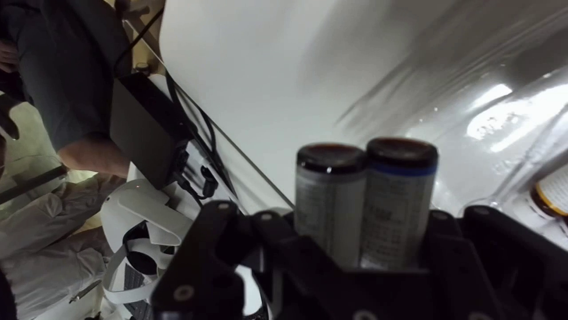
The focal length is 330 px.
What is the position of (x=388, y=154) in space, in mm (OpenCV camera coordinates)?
(35, -2, 111)

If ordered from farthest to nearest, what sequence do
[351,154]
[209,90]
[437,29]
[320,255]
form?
[209,90], [437,29], [351,154], [320,255]

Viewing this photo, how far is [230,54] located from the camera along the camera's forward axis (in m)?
0.315

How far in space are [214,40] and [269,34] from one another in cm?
6.8

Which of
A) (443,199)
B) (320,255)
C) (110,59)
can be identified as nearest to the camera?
(320,255)

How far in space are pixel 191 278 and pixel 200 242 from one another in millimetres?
17

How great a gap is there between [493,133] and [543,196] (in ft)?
0.161

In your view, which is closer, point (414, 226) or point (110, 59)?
point (414, 226)

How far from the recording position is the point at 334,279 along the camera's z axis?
3.22 inches

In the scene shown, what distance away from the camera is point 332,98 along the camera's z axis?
27.4cm

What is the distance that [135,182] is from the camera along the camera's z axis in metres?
0.503

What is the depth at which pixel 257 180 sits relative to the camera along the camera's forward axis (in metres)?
0.379

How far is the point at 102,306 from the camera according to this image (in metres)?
1.348

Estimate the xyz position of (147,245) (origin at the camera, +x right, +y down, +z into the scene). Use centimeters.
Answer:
(-21.5, 13.0, 50.9)

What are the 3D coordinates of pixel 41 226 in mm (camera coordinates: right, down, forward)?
(-954, 254, 1277)

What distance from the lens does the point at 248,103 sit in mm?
331

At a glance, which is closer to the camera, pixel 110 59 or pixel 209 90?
pixel 209 90

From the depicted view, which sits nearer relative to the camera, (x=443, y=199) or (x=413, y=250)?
(x=413, y=250)

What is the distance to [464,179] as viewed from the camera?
24.2 cm

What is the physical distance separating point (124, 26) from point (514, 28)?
1.133 meters

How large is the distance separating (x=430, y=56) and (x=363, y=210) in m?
0.148

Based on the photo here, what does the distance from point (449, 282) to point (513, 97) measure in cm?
17.1

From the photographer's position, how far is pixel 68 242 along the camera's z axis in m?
1.341
